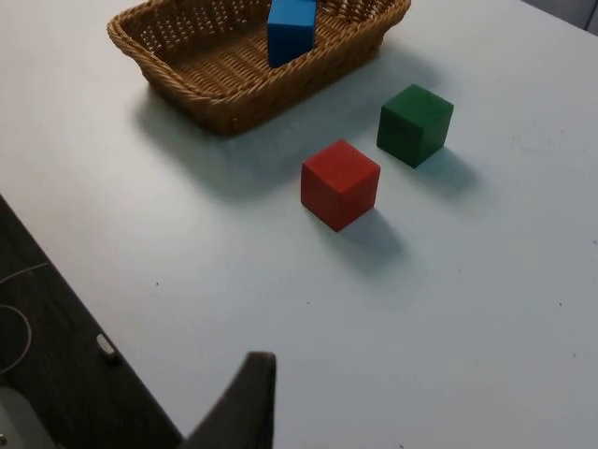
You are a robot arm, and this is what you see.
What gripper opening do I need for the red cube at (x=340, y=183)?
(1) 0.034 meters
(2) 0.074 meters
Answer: (2)
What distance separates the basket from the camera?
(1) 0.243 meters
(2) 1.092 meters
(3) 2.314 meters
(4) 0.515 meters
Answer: (4)
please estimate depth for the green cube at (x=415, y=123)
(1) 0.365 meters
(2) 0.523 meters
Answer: (2)
